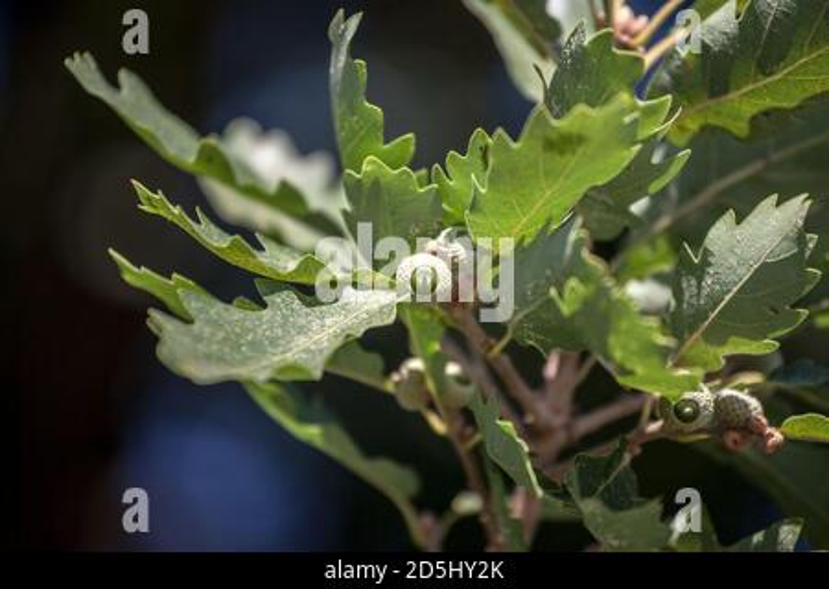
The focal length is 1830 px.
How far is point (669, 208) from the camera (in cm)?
47.4
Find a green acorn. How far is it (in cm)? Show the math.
Location: (411, 385)
Endpoints: (409, 358), (413, 409)
Span in the image = √((413 - 409)² + (409 - 358)²) = 51 px
True span ≈ 1.3 cm
Distance from the camera = focal length × true span / span in the image = 1830 × 1.3 / 51 = 46.6 cm
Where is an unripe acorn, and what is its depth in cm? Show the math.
Location: (424, 277)
Endpoints: (398, 265), (450, 288)
Span in the image = √((450 - 398)² + (288 - 265)²) = 57 px
True span ≈ 1.2 cm
Distance from the camera = focal length × true span / span in the image = 1830 × 1.2 / 57 = 38.5 cm
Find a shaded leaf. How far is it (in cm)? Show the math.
Location: (183, 138)
Endpoints: (67, 61), (328, 227)
Span in the image = √((328 - 67)² + (227 - 61)²) = 309 px
True span ≈ 8.0 cm
Distance from the camera = focal length × true span / span in the image = 1830 × 8.0 / 309 = 47.4 cm
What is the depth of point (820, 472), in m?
0.465
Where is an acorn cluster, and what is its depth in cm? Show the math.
Location: (721, 418)
Endpoints: (660, 405), (782, 435)
Span in the image = √((782 - 660)² + (435 - 405)²) = 126 px
True span ≈ 2.7 cm
Distance from the camera = focal length × true span / span in the image = 1830 × 2.7 / 126 = 39.2 cm
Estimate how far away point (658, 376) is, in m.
0.360
